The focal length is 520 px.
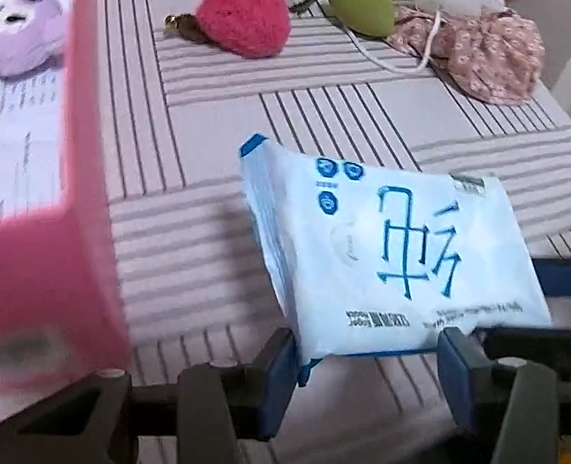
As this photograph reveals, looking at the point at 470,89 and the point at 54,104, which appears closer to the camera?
the point at 54,104

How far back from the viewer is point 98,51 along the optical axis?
30.8 cm

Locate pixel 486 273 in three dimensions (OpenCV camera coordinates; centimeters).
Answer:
(7.7, 1.6, 18.9)

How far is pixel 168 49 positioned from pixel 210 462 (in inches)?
11.69

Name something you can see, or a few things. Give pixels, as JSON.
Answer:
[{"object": "striped pink-and-white bed", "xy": [358, 151]}]

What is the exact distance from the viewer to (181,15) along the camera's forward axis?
311mm

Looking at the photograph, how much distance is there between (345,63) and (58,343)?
0.25m

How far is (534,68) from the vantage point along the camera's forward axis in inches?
12.68

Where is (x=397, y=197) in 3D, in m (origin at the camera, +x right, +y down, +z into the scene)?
(0.040, -0.012, 0.181)

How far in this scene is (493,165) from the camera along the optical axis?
29.4 centimetres

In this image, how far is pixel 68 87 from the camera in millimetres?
133

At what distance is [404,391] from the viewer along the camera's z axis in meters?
0.21

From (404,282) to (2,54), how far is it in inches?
10.00

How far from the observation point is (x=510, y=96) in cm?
33.0

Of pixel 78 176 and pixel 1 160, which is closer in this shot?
pixel 78 176

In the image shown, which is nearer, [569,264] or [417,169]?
[569,264]

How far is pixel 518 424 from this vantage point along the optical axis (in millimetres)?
72

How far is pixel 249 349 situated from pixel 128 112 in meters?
0.15
